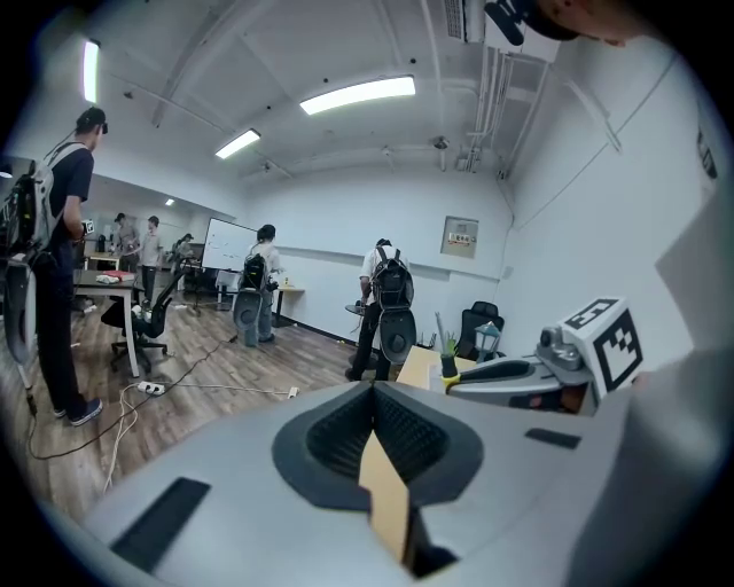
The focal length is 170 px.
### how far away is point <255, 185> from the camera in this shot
371 centimetres.

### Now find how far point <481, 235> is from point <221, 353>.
It's about 348 centimetres.

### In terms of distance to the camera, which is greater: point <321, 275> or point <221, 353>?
Point <321, 275>, I'd say.

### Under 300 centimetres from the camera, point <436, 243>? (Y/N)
Y

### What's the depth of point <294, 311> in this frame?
I'd estimate 319 centimetres.

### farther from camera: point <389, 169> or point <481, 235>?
Point <389, 169> is deeper.

